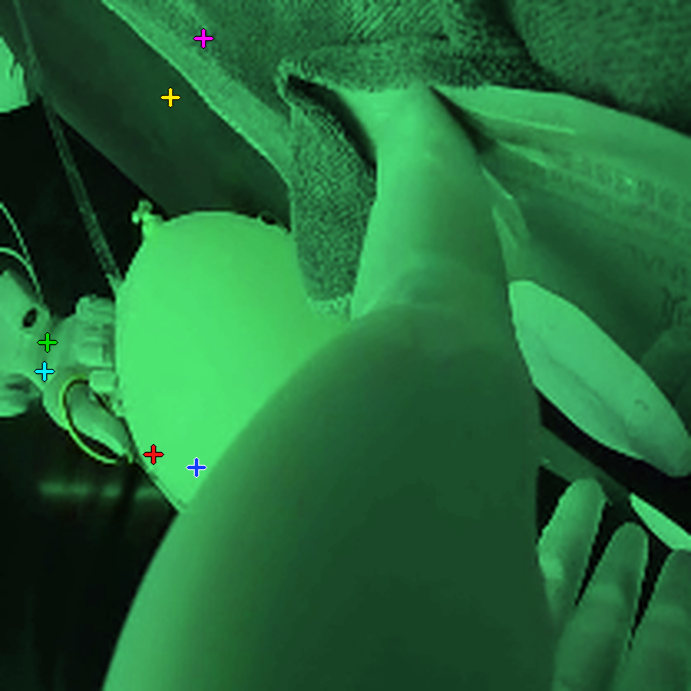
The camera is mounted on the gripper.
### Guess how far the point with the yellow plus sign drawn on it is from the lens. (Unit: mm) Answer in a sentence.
The depth is 256 mm.

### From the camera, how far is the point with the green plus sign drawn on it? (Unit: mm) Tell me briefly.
About 412 mm.

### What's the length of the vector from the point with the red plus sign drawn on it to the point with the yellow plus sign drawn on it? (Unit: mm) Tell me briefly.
Best guess: 175 mm.

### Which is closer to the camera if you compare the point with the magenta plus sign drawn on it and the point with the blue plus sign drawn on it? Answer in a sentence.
The point with the magenta plus sign drawn on it sits closer.

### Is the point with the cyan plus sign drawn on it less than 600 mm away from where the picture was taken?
Yes.

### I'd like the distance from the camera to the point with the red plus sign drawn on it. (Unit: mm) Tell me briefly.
Depth: 275 mm.

